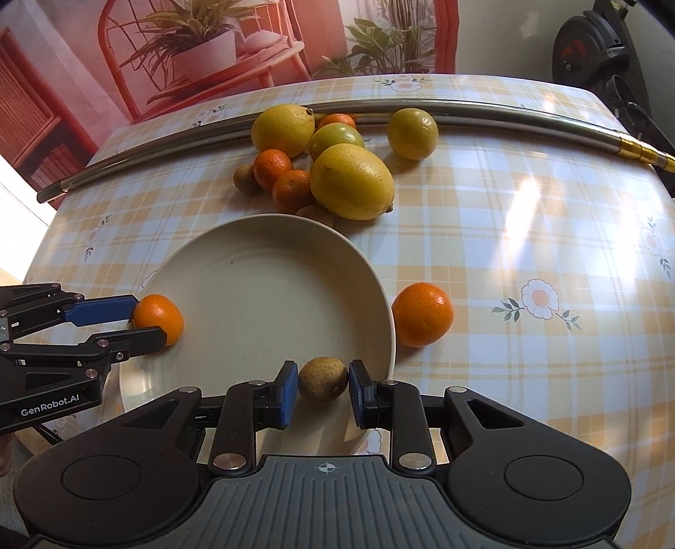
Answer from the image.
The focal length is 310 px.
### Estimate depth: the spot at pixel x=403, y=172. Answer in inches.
9.9 inches from the camera.

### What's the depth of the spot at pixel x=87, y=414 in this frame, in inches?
The camera is 8.5 inches from the spot at pixel x=87, y=414.

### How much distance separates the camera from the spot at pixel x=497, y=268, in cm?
Close to 19.7 centimetres.

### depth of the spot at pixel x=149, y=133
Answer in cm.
Estimated at 41.7 centimetres.

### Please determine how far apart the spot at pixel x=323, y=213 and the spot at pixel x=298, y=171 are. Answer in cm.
Best guess: 4.6 centimetres.

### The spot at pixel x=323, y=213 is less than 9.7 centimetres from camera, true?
Nope.

